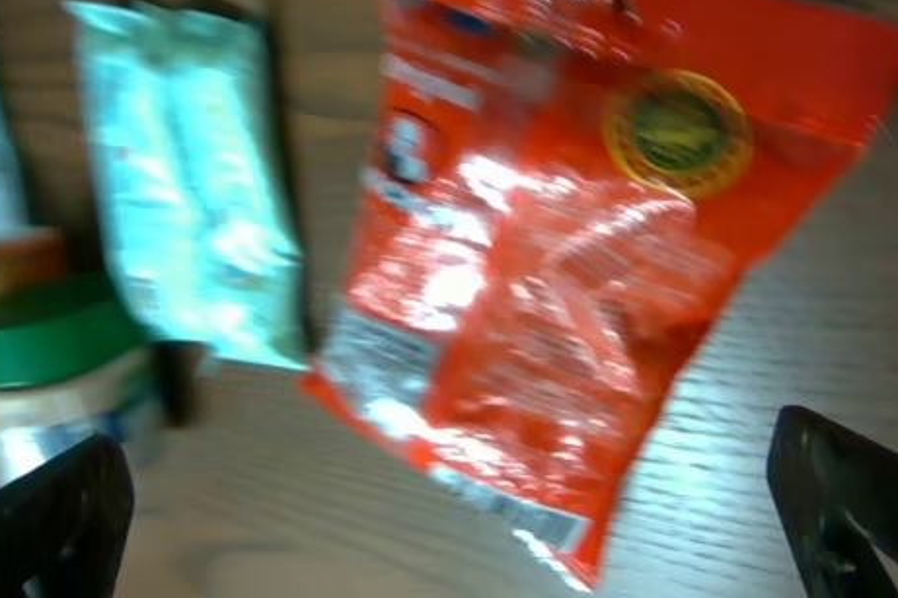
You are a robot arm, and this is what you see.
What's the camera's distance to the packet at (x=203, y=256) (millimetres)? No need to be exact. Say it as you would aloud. Two hundred twenty millimetres
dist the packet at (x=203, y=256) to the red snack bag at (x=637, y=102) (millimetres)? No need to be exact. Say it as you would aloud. One hundred fifty-four millimetres
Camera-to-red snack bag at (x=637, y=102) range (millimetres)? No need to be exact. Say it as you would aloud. One hundred thirty-four millimetres
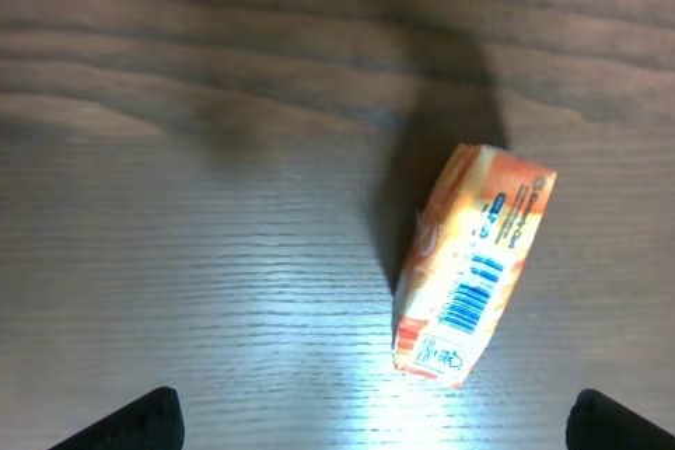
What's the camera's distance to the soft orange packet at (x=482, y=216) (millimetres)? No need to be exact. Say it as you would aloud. One hundred thirty-three millimetres
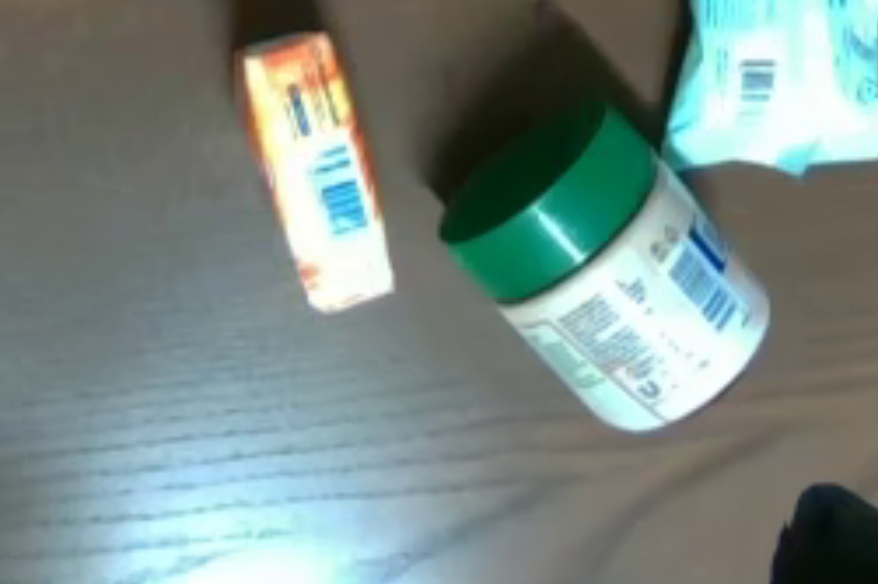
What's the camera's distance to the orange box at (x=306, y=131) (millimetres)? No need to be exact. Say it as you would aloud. Three hundred eight millimetres
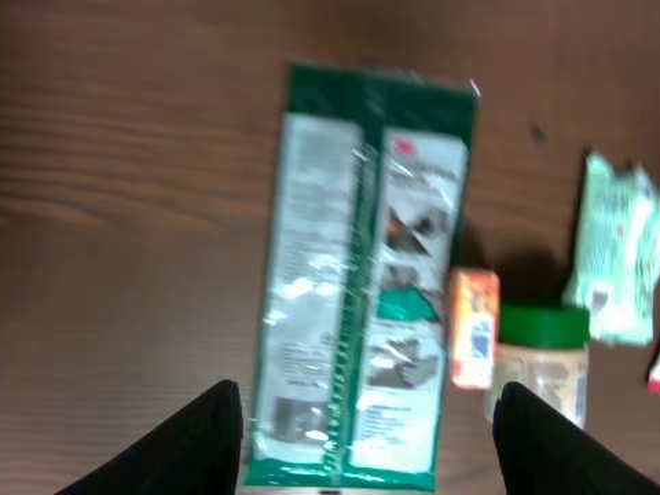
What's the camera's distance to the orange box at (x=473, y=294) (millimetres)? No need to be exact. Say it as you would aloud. Two hundred eighty-four millimetres
